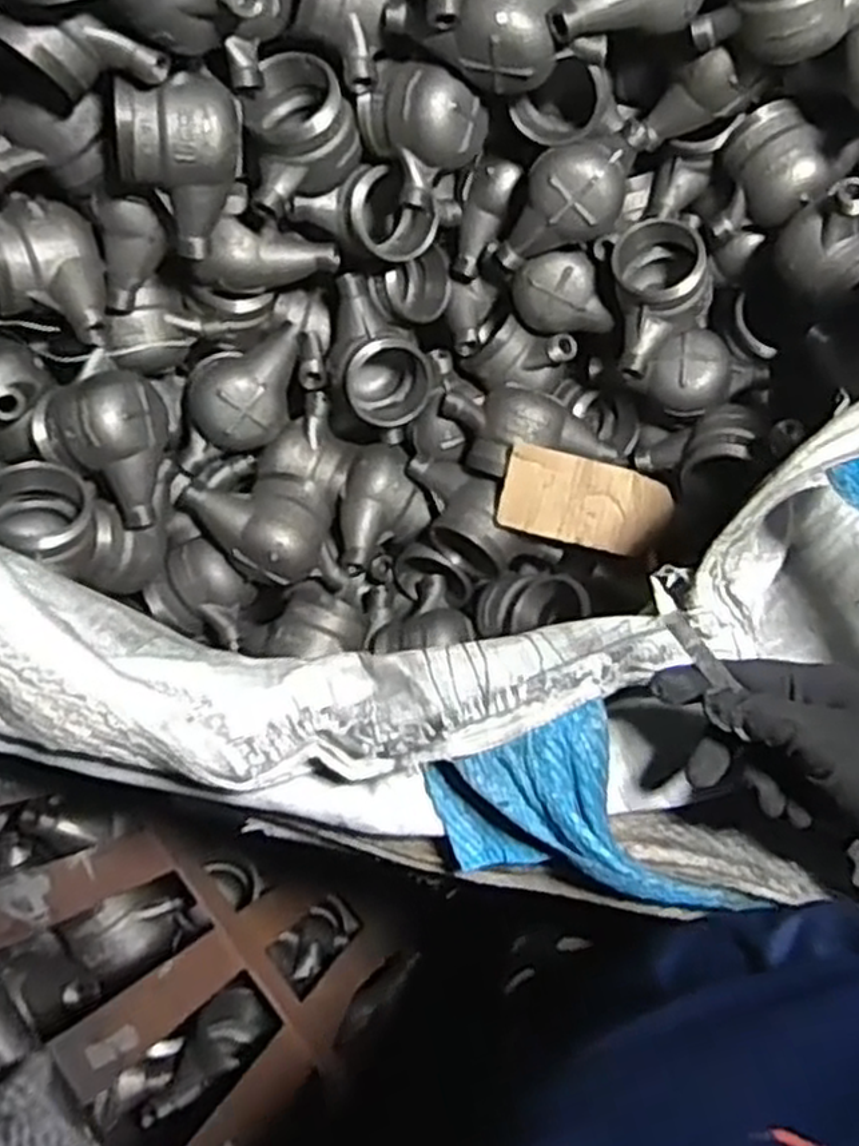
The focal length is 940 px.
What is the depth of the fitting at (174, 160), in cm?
69.7
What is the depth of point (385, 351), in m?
0.828
